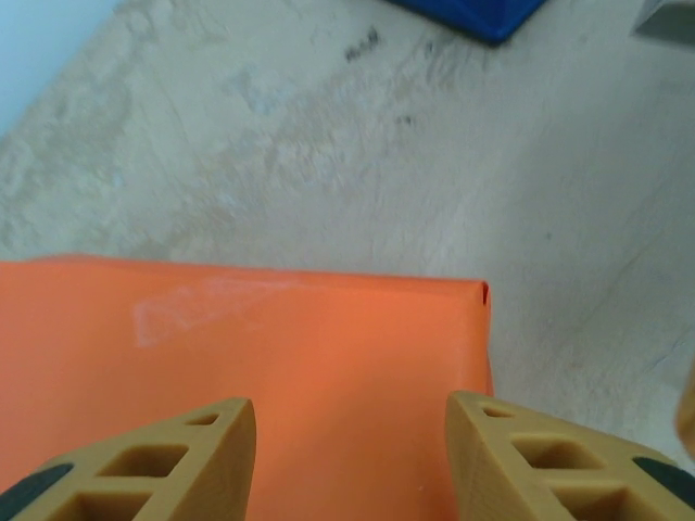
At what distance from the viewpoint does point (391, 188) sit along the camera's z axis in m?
0.237

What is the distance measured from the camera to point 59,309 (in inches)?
6.42

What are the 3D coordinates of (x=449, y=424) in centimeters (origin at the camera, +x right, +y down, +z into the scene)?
(2.3, 3.6, 9.1)

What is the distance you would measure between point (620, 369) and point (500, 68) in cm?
17.5

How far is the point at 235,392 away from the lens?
133 mm

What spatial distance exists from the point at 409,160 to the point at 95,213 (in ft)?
0.726

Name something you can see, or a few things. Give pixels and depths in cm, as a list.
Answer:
- flat orange paper [272,346]: 13.6 cm

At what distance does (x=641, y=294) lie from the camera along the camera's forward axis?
0.182m

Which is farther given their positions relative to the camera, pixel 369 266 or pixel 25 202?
pixel 25 202

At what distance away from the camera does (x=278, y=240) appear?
244 millimetres

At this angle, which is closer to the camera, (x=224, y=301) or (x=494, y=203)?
(x=224, y=301)

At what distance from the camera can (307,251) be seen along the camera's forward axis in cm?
23.6

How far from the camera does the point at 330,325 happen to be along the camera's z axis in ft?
0.442

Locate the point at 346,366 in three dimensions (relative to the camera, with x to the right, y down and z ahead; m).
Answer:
(0.001, 0.033, 0.129)

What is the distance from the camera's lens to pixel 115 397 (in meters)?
0.144

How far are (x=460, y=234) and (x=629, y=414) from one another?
0.340 feet

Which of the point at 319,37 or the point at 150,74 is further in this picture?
the point at 150,74

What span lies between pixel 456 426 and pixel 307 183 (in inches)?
7.51
